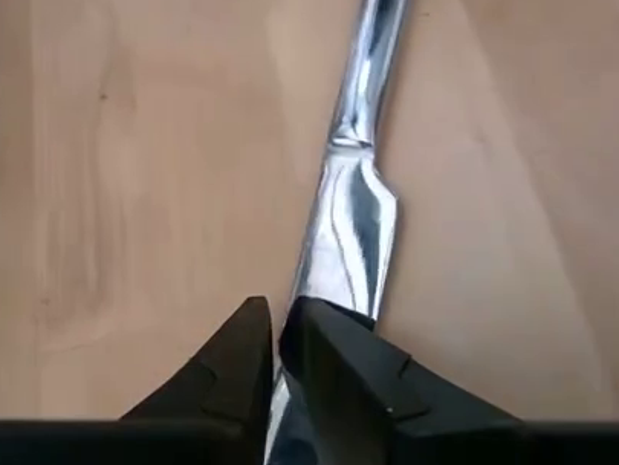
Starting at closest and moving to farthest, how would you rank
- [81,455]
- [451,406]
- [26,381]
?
[81,455]
[451,406]
[26,381]

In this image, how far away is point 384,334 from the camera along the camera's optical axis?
0.273ft

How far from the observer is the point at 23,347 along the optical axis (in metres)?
0.11

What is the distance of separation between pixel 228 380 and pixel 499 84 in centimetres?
6.2

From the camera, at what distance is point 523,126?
80mm

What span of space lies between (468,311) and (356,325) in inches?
0.68

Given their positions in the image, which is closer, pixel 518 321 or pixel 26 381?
pixel 518 321

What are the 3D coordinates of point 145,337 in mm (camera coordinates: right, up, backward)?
(-33, -21, -97)

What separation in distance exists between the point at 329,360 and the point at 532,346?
0.03 metres

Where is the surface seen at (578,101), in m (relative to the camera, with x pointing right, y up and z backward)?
(0.040, 0.019, -0.078)

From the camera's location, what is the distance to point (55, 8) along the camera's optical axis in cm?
11.8

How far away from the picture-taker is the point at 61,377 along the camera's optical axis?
10.2cm

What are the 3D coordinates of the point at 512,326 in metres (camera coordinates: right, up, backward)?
(0.030, -0.014, -0.077)

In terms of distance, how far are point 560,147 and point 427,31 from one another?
2.9 cm

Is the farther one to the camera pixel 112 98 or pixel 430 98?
pixel 112 98

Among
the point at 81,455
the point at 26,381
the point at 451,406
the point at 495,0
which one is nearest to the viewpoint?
the point at 81,455

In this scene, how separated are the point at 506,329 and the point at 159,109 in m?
0.08

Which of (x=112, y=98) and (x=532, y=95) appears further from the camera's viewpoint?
(x=112, y=98)

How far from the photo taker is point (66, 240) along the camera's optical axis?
0.352 ft

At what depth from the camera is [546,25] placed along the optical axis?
0.08 meters

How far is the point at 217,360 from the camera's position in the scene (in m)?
0.07

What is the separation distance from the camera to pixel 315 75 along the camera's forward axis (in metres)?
0.09

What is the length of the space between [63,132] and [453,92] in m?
0.09
